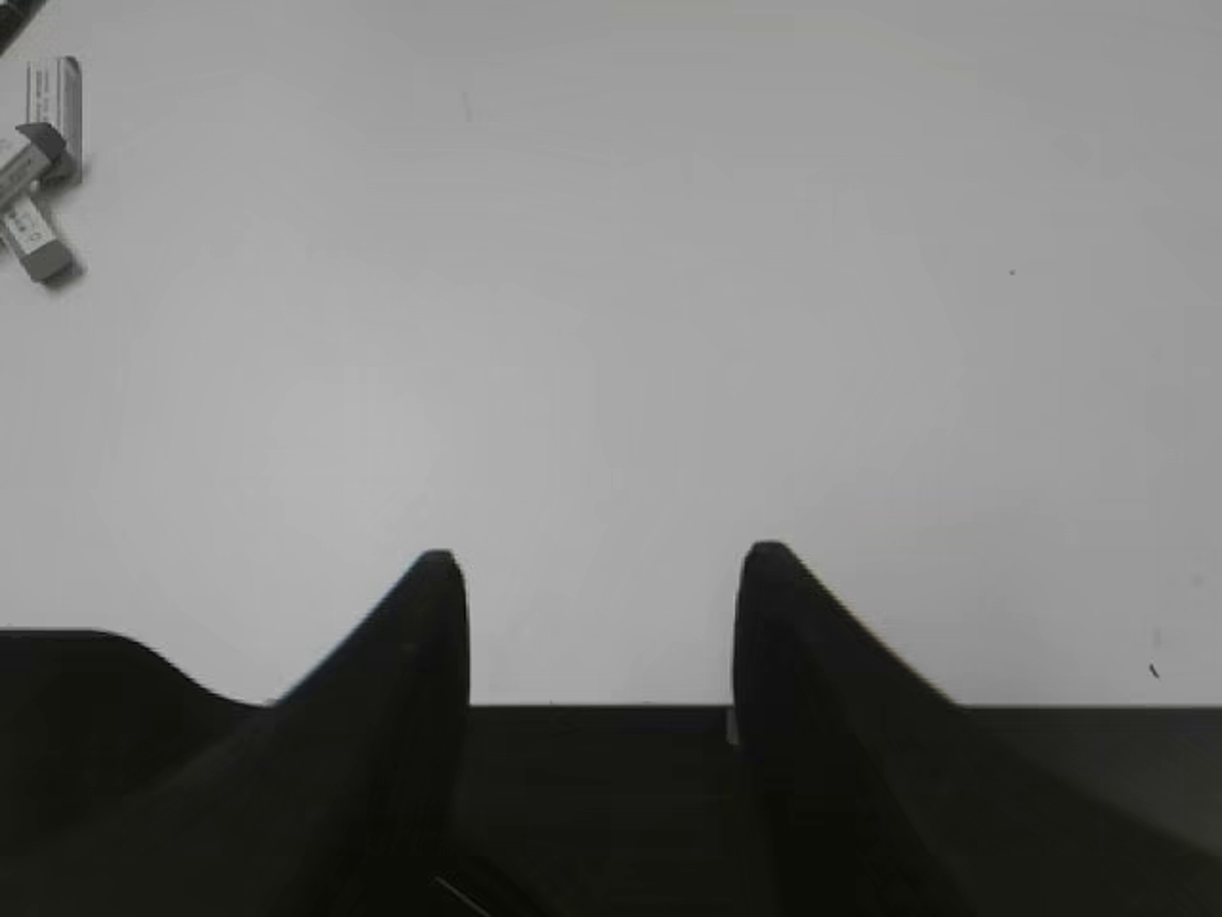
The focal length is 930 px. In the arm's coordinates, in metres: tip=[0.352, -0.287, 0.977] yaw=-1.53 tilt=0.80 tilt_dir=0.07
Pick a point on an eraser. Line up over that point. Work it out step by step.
Eraser: pixel (52, 77)
Where the gripper would land: (612, 724)
Error right in the picture ≈ -0.221 m
Error up in the picture ≈ 0.249 m
Picture right, in the arm's axes = (cos(yaw), sin(yaw)) = (cos(-1.53), sin(-1.53)) = (0.041, -0.999)
Picture up, in the arm's axes = (-sin(yaw), cos(yaw)) = (0.999, 0.041)
Move = error right * picture right + error up * picture up = -0.221 * (0.041, -0.999) + 0.249 * (0.999, 0.041) = (0.240, 0.231) m
New position = tip + move = (0.352, -0.287) + (0.240, 0.231) = (0.592, -0.056) m
Length of the move = sqrt(0.240^2 + 0.231^2) = 0.333 m
Lined up before moving (within 0.02 m)? 0.333 >= 0.02, so no
